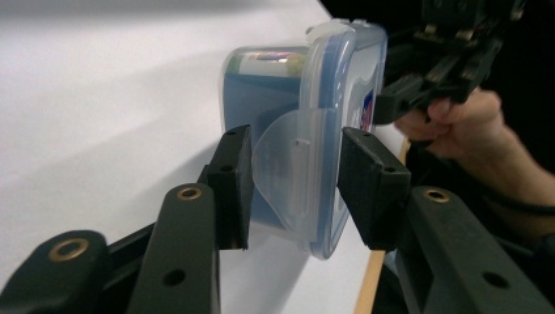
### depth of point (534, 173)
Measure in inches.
11.6

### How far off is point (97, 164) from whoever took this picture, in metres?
0.119

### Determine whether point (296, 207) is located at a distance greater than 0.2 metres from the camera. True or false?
False.

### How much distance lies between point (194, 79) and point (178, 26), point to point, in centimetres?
4.6

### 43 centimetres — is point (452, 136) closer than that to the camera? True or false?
True.

